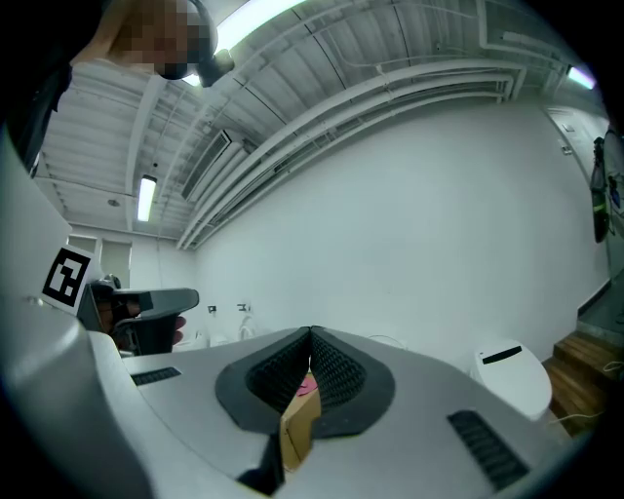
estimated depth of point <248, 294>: 186.2 centimeters.
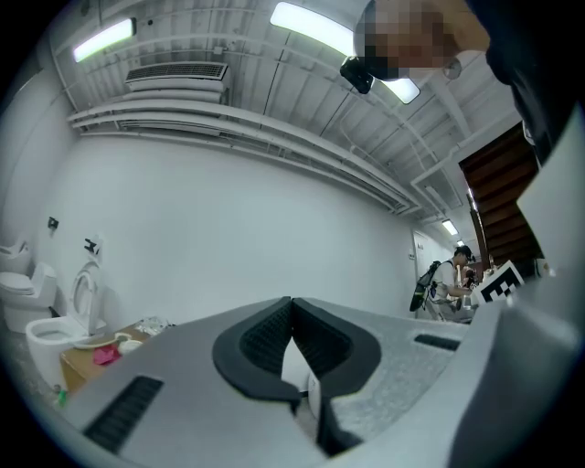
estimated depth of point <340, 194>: 190.8 centimeters.
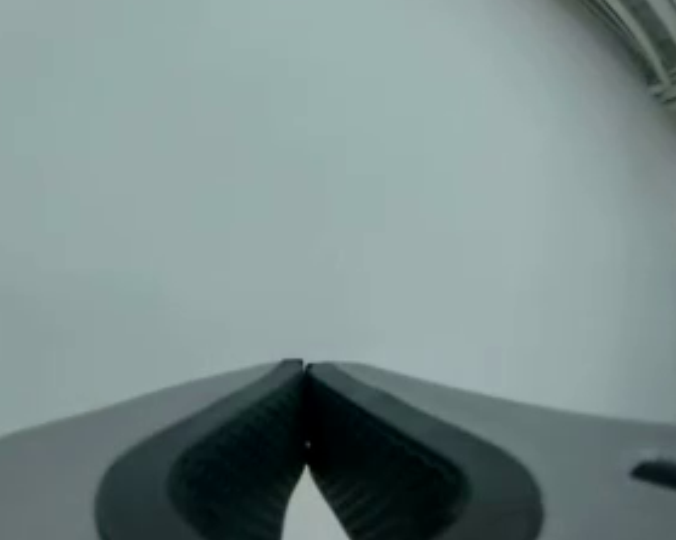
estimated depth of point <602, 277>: 113.1 centimeters.
